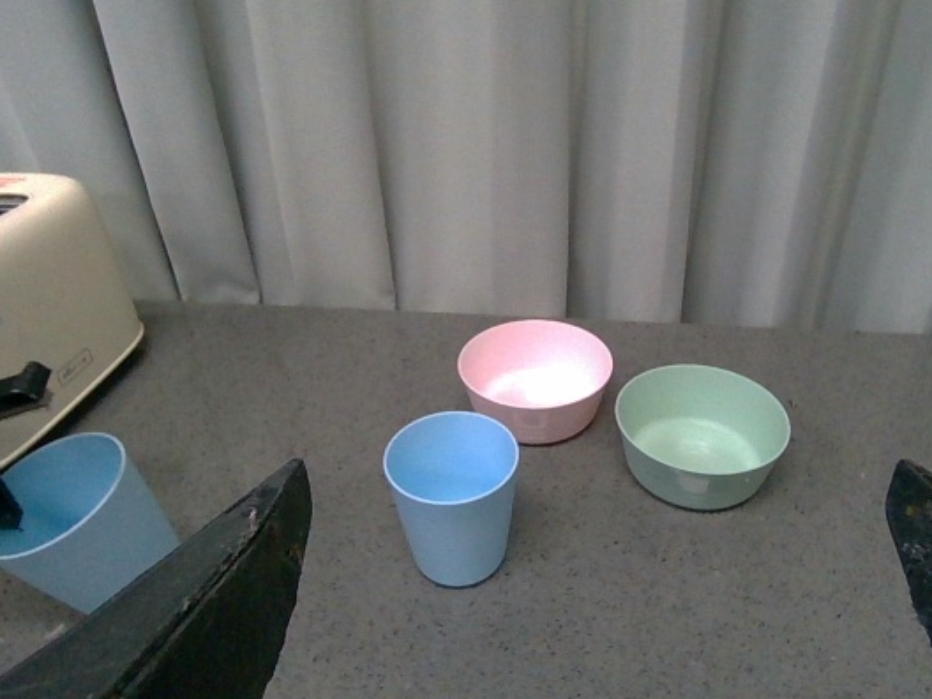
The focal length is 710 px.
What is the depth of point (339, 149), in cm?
61.5
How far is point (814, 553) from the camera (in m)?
0.444
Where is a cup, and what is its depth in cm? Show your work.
Position in the image: (452, 461)
Edge pixels: (435, 413), (489, 573)
Size in the image = √((489 − 435)² + (573 − 413)²) = 169 px
Physical size ≈ 10.1 cm
Depth = focal length × physical size / size in the image = 710 × 10.1 / 169 = 42.4 cm
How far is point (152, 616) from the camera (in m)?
0.068
